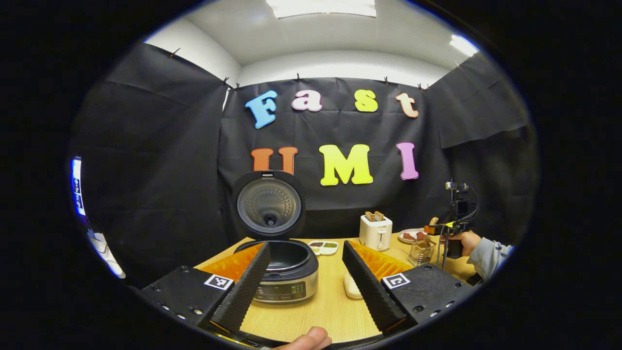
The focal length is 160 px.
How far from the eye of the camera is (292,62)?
5.011 feet

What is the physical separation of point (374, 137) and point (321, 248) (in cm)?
88.5

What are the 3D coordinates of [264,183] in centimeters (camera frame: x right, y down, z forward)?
(-13.3, 2.1, 43.1)

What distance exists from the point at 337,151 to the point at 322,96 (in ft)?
1.72

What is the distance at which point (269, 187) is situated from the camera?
0.44m

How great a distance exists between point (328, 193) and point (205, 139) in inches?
37.02

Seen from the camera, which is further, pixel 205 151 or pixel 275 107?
pixel 275 107

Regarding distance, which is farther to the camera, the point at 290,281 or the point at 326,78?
the point at 326,78

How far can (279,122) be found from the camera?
104.3 cm

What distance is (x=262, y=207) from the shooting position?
17.69 inches

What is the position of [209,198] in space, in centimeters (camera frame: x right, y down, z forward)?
(-66.9, 16.6, 86.6)

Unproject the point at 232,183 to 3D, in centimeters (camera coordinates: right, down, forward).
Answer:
(-53.7, 5.8, 96.8)

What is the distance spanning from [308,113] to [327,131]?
0.21 meters

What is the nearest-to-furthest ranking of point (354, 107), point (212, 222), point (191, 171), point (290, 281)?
point (290, 281), point (191, 171), point (212, 222), point (354, 107)

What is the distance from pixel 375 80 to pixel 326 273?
1.58m

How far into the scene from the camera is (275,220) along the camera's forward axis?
0.46m

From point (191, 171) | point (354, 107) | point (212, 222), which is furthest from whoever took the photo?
point (354, 107)

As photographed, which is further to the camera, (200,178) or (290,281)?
(200,178)

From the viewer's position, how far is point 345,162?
39.71 inches

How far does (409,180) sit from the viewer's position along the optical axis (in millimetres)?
947

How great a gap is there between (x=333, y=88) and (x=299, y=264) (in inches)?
50.79

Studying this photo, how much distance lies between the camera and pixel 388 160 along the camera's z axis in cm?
97.2

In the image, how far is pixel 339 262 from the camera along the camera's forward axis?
0.53 m
